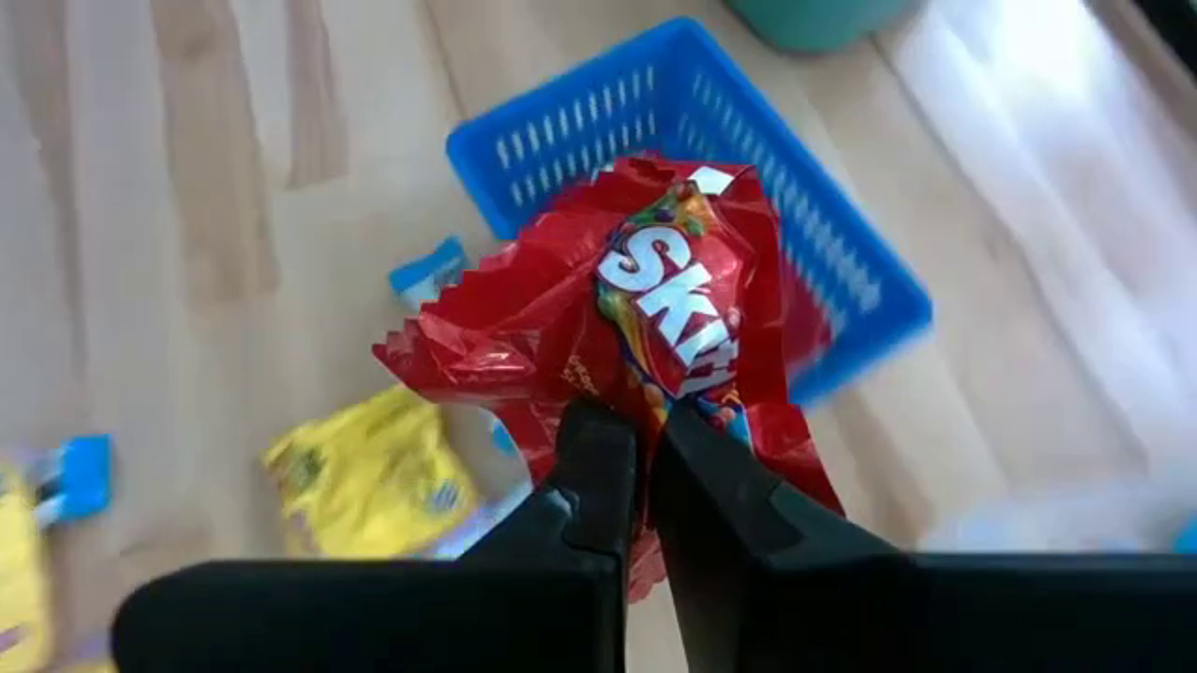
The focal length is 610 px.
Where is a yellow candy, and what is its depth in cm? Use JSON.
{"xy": [371, 479], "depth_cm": 22.3}
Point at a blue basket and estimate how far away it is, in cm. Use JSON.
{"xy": [663, 96], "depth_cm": 26.4}
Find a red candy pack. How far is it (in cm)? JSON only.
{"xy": [642, 309], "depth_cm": 9.8}
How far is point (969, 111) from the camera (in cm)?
29.5
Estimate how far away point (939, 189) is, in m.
0.281
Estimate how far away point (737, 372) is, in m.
0.104
